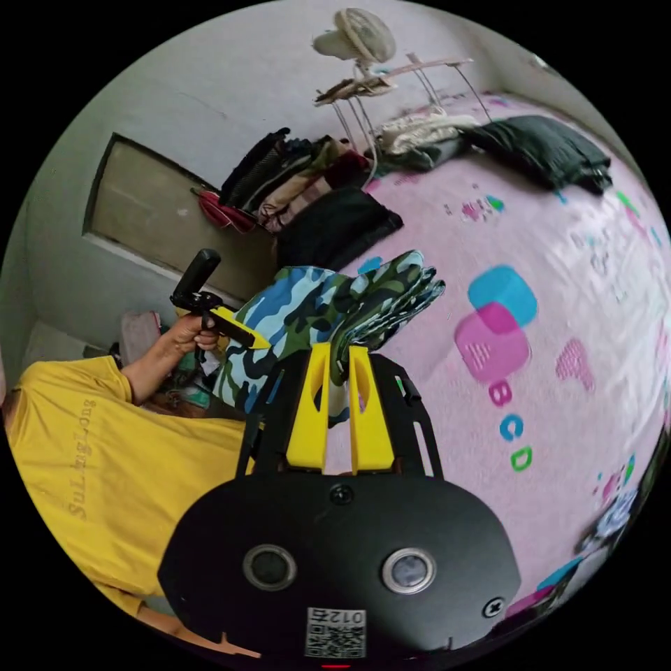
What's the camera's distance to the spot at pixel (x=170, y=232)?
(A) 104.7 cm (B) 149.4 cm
A
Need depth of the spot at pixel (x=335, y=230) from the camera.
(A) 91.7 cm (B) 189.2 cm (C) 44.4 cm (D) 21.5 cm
C
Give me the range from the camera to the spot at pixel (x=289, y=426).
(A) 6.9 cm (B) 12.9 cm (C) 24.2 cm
A
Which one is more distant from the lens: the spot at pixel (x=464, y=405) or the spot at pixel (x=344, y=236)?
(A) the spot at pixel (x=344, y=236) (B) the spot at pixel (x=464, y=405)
A
